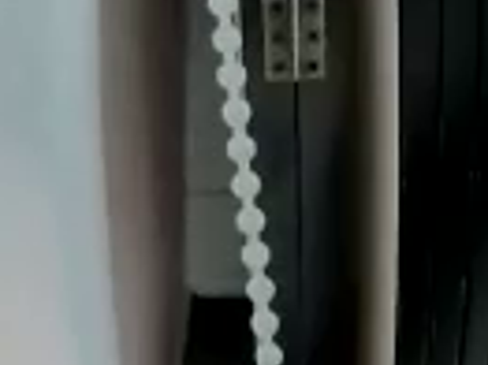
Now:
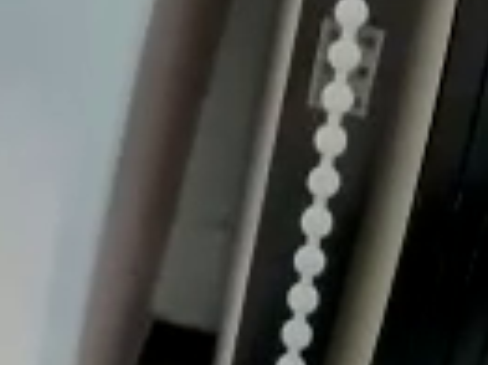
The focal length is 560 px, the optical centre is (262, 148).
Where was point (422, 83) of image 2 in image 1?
[381, 26]
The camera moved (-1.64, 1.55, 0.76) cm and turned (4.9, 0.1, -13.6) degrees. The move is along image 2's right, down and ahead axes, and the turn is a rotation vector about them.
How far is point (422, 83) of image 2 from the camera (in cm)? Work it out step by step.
In image 1: (381, 26)
Lens distortion: small
Without the rotation = (381, 26) rotated by (-4.9, -0.1, 13.6) degrees = (398, 106)
Parallax in x = 398 - 422 = -24 px
Pixels from centre = 398 - 262 = 136 px
Depth = (focal length * move right - pixels from centre * move ahead) / parallax = (560 * (-1.64) - 136 * 0.76) / (-24) = (-918.4 - 103.36) / (-24) = -1021.76 / (-24) = 42.6 cm
